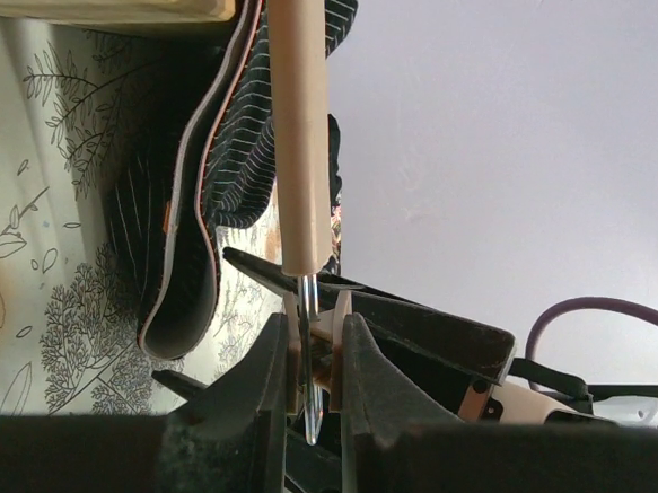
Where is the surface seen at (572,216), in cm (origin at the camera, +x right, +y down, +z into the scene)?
(42.5, -5.3, 84.6)

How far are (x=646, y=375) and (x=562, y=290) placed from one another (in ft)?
0.835

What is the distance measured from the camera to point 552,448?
0.032 meters

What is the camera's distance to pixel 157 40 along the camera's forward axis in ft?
0.685

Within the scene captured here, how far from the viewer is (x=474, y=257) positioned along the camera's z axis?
35.03 inches

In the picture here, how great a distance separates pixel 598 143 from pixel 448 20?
31.9 cm

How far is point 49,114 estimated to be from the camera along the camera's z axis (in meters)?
0.142

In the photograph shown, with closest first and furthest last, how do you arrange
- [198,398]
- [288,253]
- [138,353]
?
[198,398] → [288,253] → [138,353]

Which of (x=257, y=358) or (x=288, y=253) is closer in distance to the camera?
(x=257, y=358)

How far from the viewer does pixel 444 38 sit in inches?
30.18

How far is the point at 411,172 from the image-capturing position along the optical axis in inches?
33.23

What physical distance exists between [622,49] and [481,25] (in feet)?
0.718

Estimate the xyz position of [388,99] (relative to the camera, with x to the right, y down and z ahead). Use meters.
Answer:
(0.098, -0.241, 0.804)

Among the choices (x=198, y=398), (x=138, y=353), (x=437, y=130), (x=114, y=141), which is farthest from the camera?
(x=437, y=130)

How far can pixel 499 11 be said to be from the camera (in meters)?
0.747

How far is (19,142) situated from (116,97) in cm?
5.6

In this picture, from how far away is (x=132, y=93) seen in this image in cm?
19.1

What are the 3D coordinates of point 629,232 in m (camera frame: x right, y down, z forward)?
(0.525, -0.024, 0.847)

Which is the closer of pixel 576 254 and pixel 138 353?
pixel 138 353

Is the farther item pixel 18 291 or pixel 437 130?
pixel 437 130

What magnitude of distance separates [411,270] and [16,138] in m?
0.819

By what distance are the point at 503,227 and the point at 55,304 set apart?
2.697ft

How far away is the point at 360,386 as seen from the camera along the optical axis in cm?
8.6
